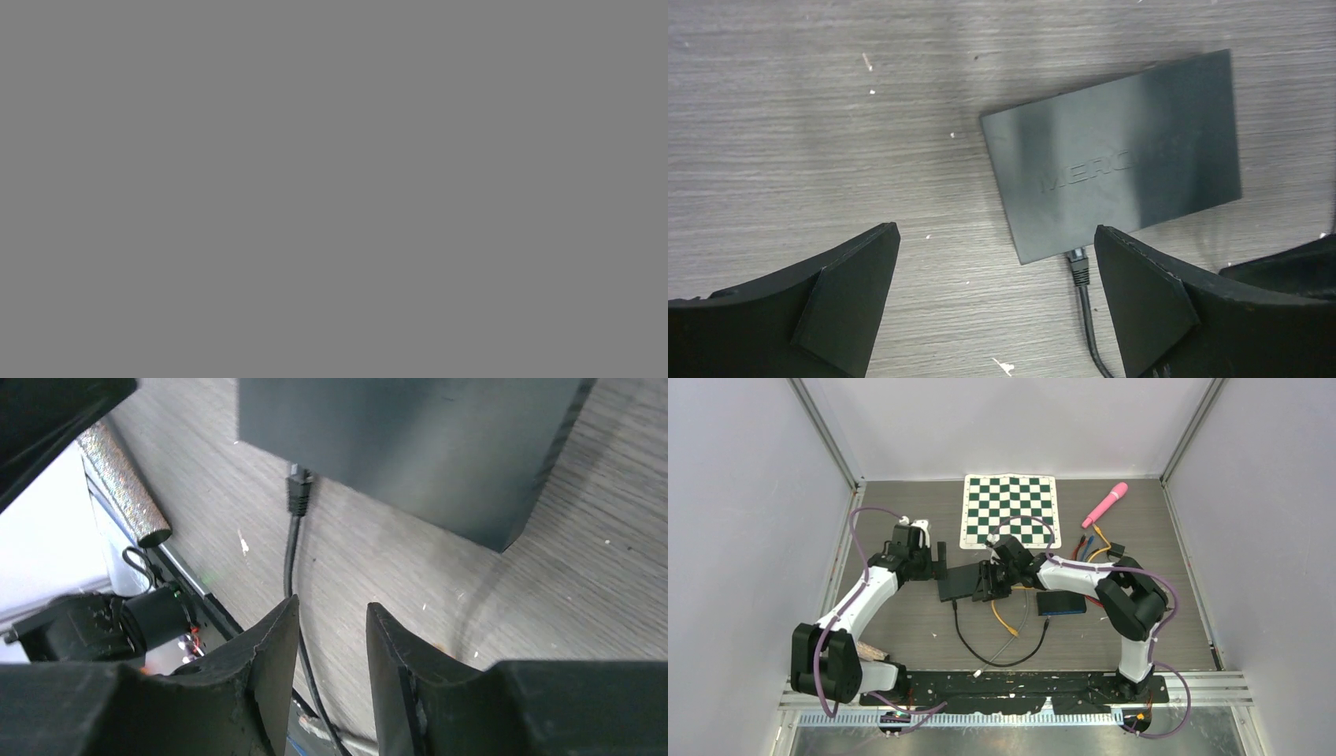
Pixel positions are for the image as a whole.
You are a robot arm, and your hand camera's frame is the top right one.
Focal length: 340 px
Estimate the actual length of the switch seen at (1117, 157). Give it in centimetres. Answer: approximately 15.6 centimetres
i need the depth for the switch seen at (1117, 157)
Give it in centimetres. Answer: approximately 21.2 centimetres
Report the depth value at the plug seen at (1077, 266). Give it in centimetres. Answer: approximately 23.8 centimetres
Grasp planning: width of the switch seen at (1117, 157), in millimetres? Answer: approximately 97 millimetres
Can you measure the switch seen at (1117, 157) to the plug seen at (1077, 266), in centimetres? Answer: approximately 8.0 centimetres
